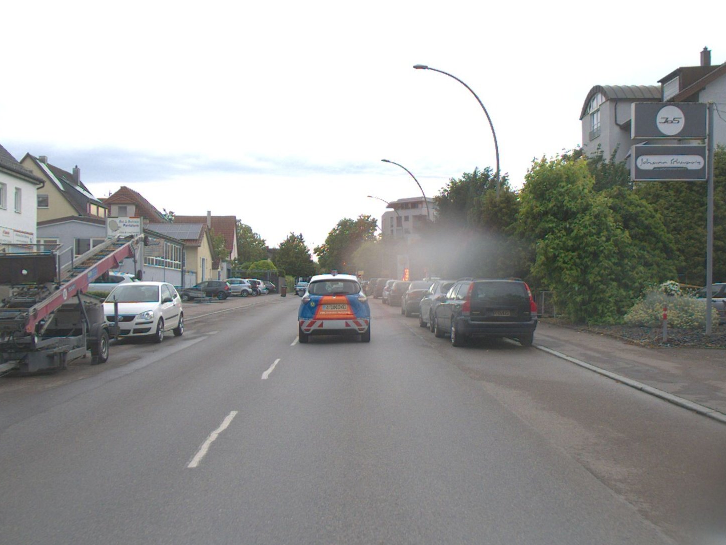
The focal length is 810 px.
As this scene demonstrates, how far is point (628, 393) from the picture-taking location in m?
10.6

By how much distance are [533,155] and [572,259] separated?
10.9 ft

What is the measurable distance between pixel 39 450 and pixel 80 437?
20.1 inches

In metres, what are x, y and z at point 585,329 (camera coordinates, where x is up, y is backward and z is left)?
(-1.44, -21.32, -5.88)

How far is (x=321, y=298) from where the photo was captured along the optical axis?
18.3 metres

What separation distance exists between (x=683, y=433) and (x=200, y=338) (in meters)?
15.0

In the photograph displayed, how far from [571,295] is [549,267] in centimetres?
106

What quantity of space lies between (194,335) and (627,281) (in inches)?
477

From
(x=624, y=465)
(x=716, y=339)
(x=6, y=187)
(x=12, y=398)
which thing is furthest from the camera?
(x=6, y=187)

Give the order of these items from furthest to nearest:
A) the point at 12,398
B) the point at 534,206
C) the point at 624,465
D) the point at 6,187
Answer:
the point at 6,187
the point at 534,206
the point at 12,398
the point at 624,465

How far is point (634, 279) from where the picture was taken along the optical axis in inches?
885

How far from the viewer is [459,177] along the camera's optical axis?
158ft

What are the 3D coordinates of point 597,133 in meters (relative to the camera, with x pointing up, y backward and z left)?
(8.10, -49.60, -14.40)

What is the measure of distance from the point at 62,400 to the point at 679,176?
1354cm

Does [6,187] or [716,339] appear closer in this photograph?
[716,339]

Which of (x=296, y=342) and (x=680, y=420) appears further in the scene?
(x=296, y=342)

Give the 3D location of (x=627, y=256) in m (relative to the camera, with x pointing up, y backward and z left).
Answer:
(0.44, -22.92, -7.53)

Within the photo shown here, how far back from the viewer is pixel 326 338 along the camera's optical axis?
18299 mm

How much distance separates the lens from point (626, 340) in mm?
17881

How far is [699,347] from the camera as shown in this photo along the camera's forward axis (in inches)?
638

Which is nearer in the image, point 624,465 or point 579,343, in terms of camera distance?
point 624,465

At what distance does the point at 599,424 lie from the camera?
329 inches

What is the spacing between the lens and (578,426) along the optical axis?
8244 millimetres
